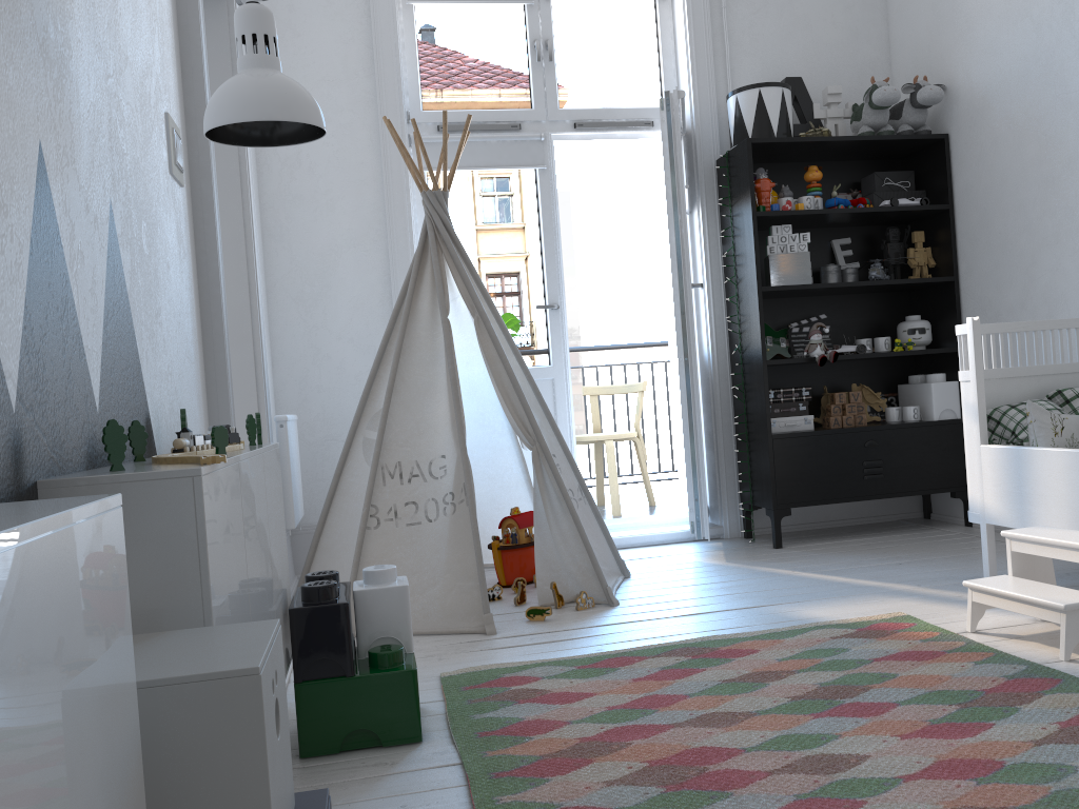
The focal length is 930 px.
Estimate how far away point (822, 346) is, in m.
3.79
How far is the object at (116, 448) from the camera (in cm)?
113.4
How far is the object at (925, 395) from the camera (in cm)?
409.6
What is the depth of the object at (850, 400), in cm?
412.2
